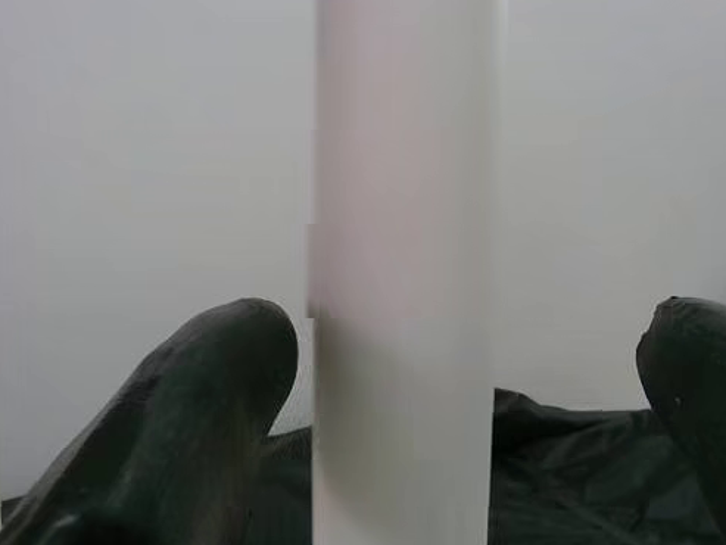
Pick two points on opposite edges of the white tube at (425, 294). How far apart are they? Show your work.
Actual size ~ 2.9 cm
Endpoints: (314, 293), (487, 295)
Apparent size = sqrt((487 - 314)**2 + (295 - 293)**2) = 173 px
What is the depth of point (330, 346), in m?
0.095
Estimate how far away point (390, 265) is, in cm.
9.0
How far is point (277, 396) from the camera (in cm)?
8.5
